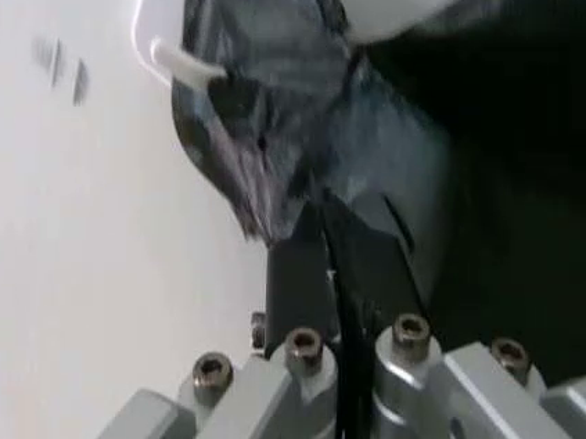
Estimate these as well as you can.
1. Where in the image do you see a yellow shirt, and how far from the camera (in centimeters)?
I'd need a view that shows the yellow shirt, and this one doesn't.
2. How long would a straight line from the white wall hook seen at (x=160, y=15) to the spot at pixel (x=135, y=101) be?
3 centimetres
